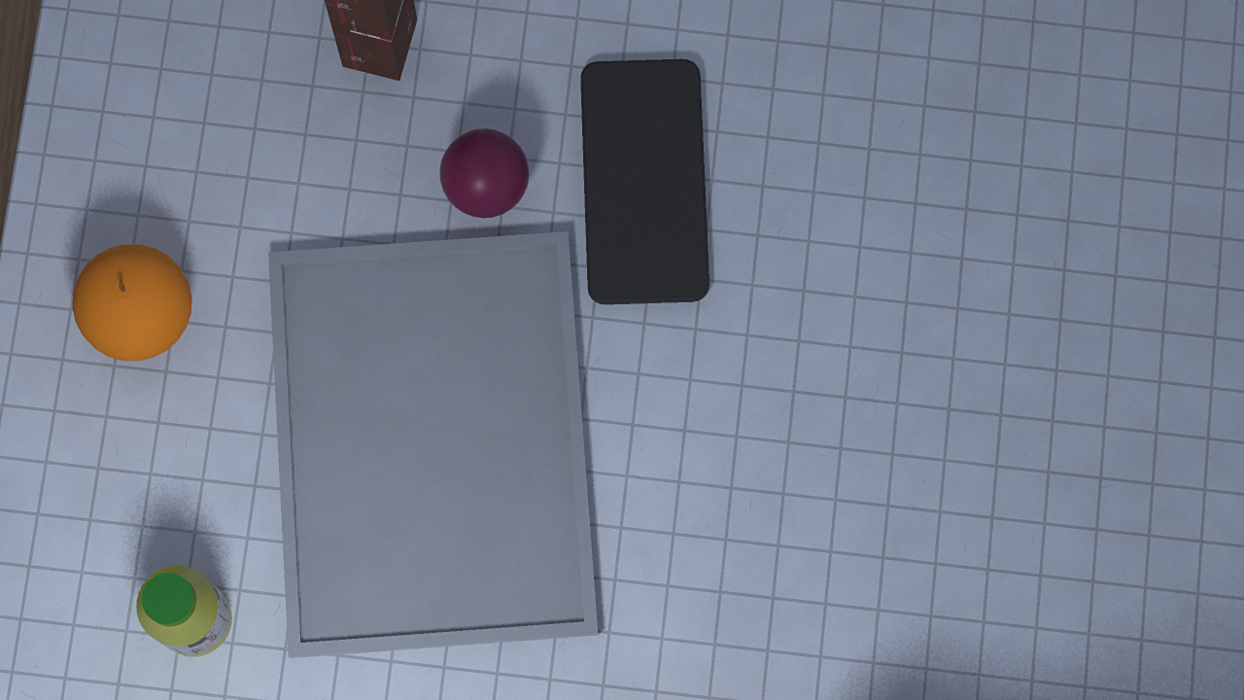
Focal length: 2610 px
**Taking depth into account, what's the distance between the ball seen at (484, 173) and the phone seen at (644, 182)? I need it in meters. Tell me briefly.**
It comes to 0.11 metres.

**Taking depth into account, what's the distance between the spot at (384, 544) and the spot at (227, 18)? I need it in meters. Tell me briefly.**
It comes to 0.36 metres.

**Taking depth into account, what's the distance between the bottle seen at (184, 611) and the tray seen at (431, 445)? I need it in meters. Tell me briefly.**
It comes to 0.21 metres.

